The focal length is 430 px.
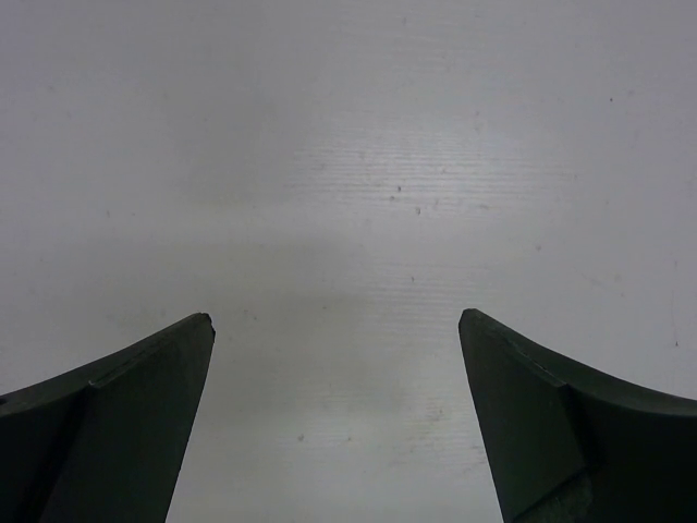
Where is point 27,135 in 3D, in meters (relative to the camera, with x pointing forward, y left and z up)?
(0.254, 0.193, 0.077)

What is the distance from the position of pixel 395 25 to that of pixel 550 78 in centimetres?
10.5

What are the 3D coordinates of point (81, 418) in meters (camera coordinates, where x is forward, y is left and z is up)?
(0.078, 0.049, -0.028)

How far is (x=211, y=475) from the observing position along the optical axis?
28.5 centimetres

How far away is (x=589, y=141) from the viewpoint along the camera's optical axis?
28.0cm

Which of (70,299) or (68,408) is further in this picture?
(70,299)

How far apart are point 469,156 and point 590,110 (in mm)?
86

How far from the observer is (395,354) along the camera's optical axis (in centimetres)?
28.6

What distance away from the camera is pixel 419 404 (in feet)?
0.953

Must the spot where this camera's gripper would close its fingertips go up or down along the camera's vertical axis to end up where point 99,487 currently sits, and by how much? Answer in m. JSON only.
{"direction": "down", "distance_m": 0.024}

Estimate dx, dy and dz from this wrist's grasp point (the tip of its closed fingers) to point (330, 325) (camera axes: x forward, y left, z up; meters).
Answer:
(0.131, 0.008, -0.020)

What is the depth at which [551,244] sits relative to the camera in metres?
0.286

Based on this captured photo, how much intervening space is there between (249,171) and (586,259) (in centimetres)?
22.9

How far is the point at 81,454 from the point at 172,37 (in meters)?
0.252

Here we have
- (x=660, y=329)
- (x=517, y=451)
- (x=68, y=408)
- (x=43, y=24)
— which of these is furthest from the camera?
(x=660, y=329)

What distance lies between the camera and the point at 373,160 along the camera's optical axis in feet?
0.888

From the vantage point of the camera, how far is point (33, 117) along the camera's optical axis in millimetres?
253

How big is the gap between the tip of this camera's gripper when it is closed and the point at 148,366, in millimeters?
64

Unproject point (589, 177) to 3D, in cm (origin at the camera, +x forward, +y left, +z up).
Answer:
(28.3, -15.8, 5.8)

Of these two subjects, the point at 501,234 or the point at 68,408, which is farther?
the point at 501,234

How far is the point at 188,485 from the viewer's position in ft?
0.936

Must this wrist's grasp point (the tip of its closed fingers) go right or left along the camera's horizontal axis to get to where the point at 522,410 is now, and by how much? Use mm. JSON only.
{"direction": "right", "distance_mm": 43}

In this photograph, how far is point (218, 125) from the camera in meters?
0.262

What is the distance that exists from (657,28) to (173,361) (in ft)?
1.125

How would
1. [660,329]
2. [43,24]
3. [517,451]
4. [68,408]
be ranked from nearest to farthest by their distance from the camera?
1. [68,408]
2. [517,451]
3. [43,24]
4. [660,329]

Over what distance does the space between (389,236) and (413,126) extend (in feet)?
0.232
